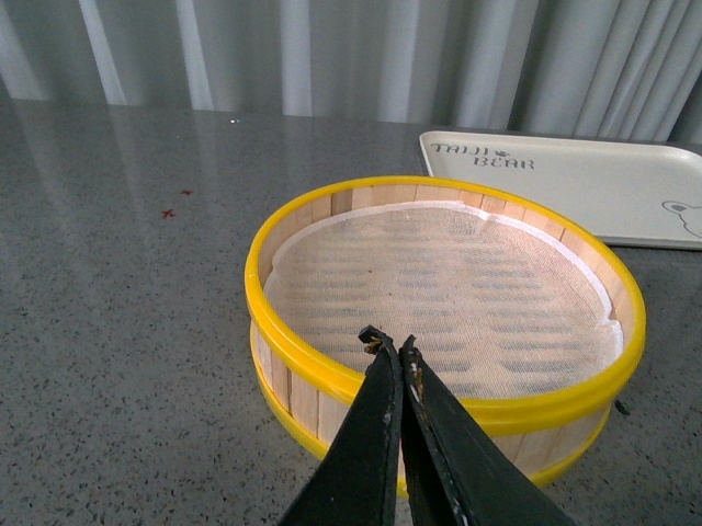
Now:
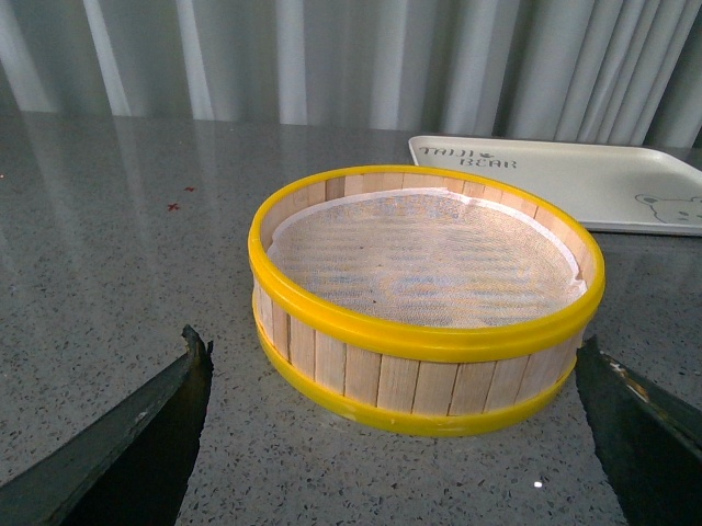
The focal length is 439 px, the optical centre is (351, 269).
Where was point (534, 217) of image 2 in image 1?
[560, 239]
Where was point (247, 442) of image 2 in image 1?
[242, 509]
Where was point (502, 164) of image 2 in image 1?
[519, 164]
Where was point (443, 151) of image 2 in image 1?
[456, 149]
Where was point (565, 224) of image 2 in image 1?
[596, 251]
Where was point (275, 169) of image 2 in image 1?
[278, 168]
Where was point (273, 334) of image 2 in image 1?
[272, 381]
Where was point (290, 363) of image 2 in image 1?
[290, 414]
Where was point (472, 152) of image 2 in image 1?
[486, 150]
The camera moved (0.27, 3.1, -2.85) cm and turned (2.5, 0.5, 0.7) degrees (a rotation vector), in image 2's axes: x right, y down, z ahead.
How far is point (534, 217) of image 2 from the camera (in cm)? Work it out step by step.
Same point in image 1: (560, 239)
Lens distortion: small
With the camera's turn undone = (560, 239) rotated by (-2.5, -0.5, -0.7) degrees = (555, 256)
Disparity in y = 256 − 217 = 39 px
Pixels from centre = 256 − 269 = -13 px
Depth = (focal length × move down − pixels from centre × move ahead) / disparity = (439 × 3.1 − (-13) × (-2.85)) / 39 = (1360.9 − 37.05) / 39 = 1323.85 / 39 = 33.9 cm
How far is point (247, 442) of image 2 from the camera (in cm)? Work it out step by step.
Same point in image 1: (242, 509)
Lens distortion: small
With the camera's turn undone = (242, 509) rotated by (-2.5, -0.5, -0.7) degrees = (238, 536)
Disparity in y = 536 − 442 = 94 px
Pixels from centre = 536 − 269 = 267 px
Depth = (focal length × move down − pixels from centre × move ahead) / disparity = (439 × 3.1 − 267 × (-2.85)) / 94 = (1360.9 − (-760.95)) / 94 = 2121.85 / 94 = 22.6 cm
